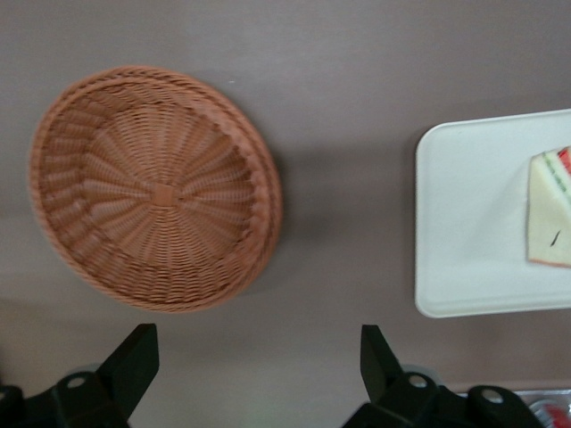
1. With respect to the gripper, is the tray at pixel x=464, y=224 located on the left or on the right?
right
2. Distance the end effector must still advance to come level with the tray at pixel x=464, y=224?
283 mm
